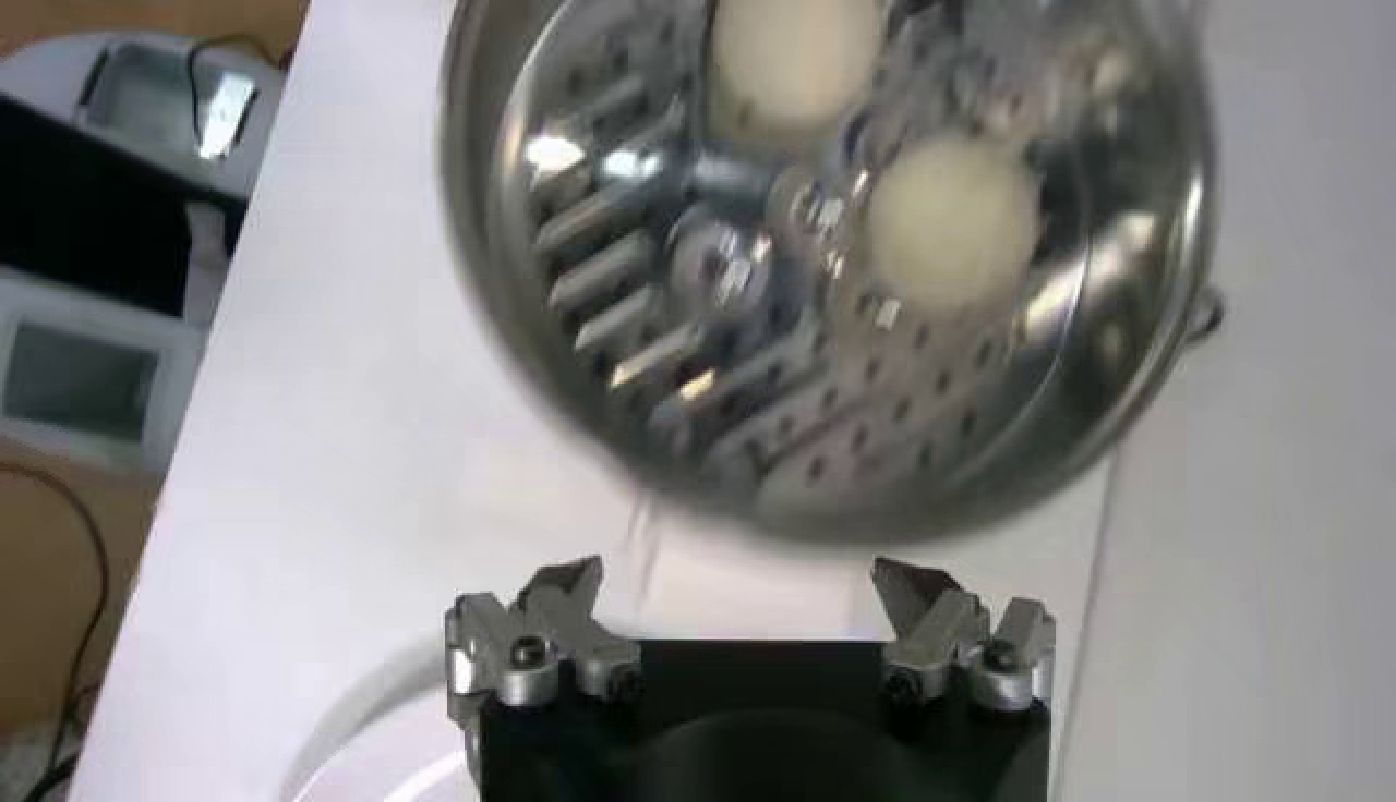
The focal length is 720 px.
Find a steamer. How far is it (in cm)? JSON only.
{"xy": [657, 330], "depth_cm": 32.1}
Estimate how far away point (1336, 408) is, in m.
0.524
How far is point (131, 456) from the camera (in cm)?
89.7
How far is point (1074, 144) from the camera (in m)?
0.337
